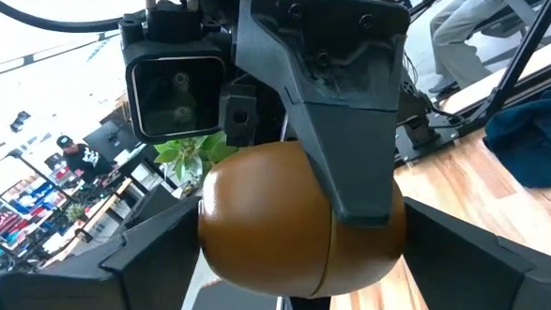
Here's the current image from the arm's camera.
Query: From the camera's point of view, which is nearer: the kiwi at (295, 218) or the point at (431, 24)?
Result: The kiwi at (295, 218) is nearer.
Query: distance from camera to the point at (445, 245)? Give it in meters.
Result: The camera is 0.079m from the point at (445, 245).
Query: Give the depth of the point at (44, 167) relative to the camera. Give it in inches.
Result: Around 143.5in.
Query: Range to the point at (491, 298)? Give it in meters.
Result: Roughly 0.065m from the viewpoint.
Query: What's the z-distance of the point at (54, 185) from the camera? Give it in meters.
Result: It's roughly 3.591m from the lens.
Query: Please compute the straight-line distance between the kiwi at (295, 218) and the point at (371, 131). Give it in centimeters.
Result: approx 2.9cm
